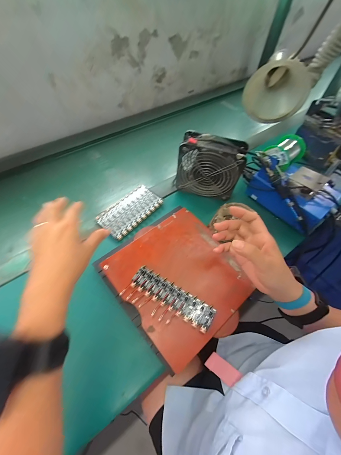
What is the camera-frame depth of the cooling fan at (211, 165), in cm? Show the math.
Edges: (178, 151), (245, 166)
Actual span across the line of sight ≈ 17.0 cm
Apparent span = sqrt((245 - 178)^2 + (166 - 151)^2) = 69 px
Focal length ≈ 190 px
Depth = focal length * actual span / apparent span = 190 * 17.0 / 69 = 46.8 cm
